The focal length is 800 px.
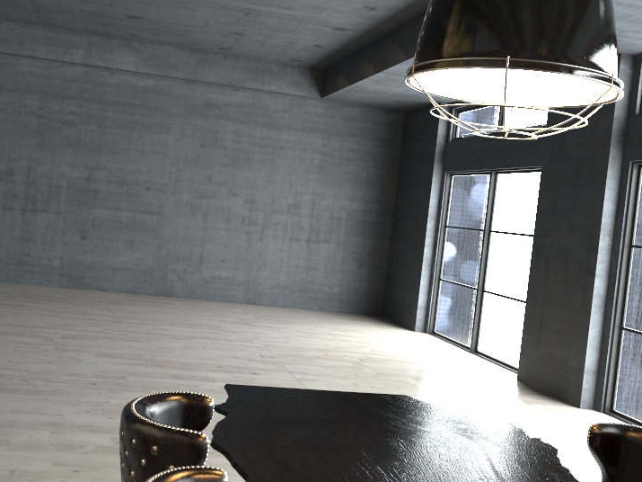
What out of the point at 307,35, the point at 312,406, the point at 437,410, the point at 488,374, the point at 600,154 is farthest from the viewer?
the point at 307,35

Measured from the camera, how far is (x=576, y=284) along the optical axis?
9051mm

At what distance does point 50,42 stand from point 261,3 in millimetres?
4787

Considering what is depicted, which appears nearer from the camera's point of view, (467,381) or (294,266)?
(467,381)

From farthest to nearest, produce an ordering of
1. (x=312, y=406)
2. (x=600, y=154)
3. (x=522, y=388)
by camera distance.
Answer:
(x=522, y=388) > (x=600, y=154) > (x=312, y=406)

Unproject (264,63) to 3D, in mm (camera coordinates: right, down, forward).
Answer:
(-998, -3129, 13915)

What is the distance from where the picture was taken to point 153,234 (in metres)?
13.8

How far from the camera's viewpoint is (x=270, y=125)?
14188mm

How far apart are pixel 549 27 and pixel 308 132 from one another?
12381mm

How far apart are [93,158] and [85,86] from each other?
1.23m

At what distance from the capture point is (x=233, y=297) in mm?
14198

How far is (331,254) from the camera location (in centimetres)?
1462

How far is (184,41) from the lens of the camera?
12992 mm

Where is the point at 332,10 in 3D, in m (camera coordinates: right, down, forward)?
(0.15, -2.92, 10.04)

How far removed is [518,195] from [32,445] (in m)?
7.67

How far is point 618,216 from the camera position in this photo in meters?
8.73

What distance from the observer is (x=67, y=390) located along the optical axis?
6.74 metres

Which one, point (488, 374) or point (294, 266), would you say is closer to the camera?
point (488, 374)

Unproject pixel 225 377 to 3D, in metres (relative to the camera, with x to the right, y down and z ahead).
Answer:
(-0.97, 1.38, 8.07)

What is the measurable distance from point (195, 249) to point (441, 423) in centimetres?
1090

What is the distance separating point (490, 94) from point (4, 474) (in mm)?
3657

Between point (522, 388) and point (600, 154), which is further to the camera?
point (522, 388)

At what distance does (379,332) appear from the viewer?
12769 millimetres
